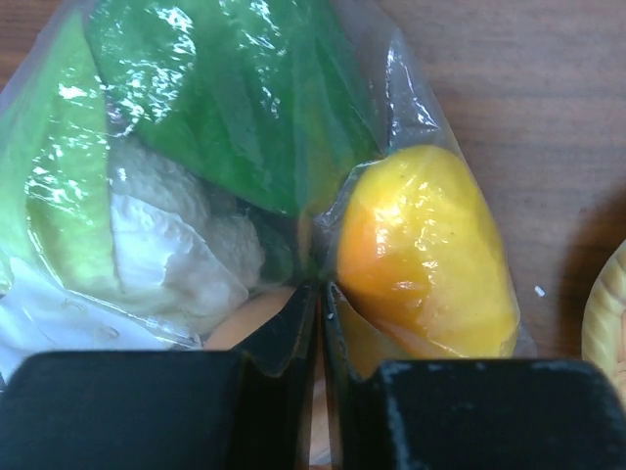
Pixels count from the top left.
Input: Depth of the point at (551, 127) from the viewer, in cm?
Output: 14.5 cm
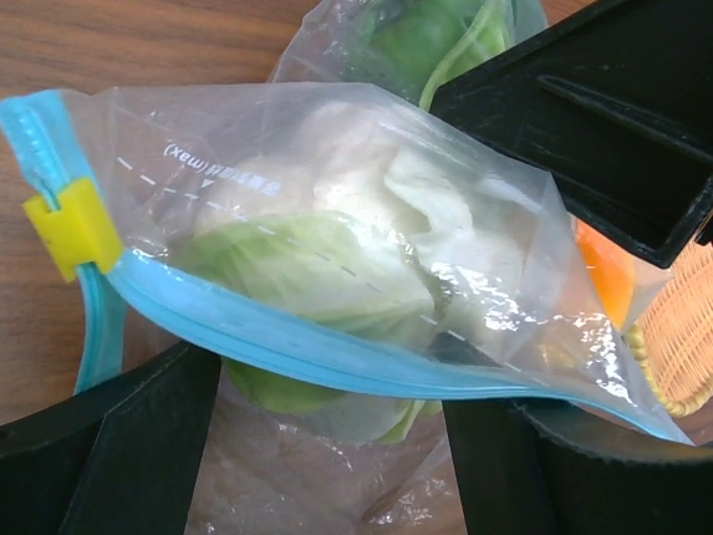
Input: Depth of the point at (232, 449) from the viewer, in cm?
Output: 18.3 cm
